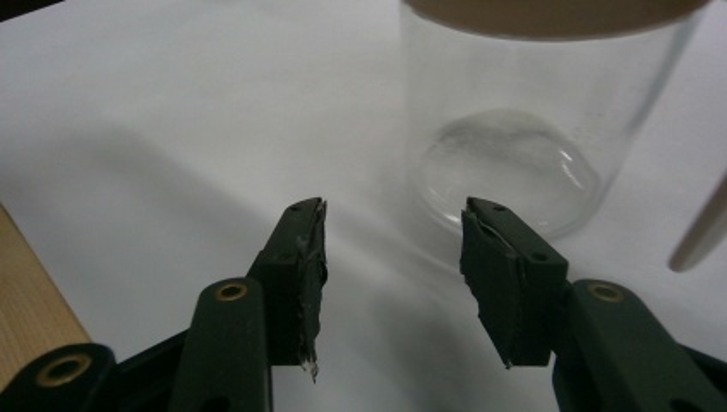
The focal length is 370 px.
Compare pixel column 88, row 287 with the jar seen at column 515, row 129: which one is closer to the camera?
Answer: pixel column 88, row 287
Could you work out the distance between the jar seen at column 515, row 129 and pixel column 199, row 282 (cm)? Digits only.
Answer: 15.6
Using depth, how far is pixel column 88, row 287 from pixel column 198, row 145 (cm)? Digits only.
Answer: 8.7
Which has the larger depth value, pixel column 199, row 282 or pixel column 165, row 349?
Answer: pixel column 199, row 282
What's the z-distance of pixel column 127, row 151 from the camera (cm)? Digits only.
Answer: 20.3
